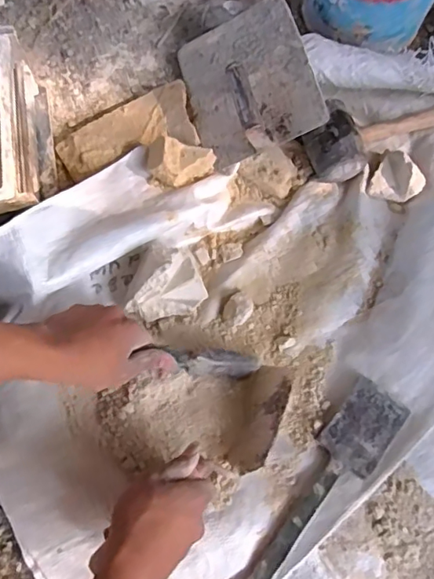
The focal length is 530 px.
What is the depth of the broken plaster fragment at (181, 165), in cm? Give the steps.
Edges: (145, 162), (215, 162)
True size ≈ 8.7 cm
Apparent size = 215 - 145 = 70 px
Depth = focal length * true size / apparent size = 530 * 8.7 / 70 = 65.9 cm
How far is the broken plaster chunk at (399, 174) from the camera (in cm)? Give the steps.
Edges: (402, 150), (376, 198)
True size ≈ 7.0 cm
Apparent size = sqrt((402 - 376)^2 + (198 - 150)^2) = 55 px
Depth = focal length * true size / apparent size = 530 * 7.0 / 55 = 67.5 cm
